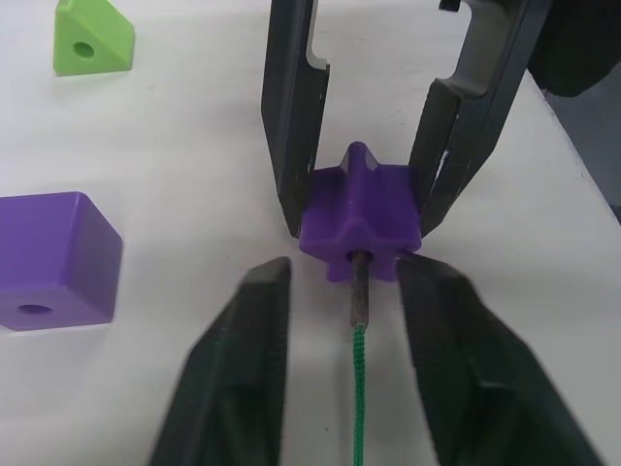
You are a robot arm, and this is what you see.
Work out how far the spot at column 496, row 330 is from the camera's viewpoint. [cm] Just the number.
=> 7
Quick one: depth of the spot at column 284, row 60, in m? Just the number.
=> 0.08
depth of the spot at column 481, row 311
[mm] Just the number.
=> 71
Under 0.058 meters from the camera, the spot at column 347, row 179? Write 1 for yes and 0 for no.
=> 0
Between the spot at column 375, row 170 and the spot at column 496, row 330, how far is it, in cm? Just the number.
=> 5
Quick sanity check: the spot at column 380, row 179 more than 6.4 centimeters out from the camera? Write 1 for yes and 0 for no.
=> 1
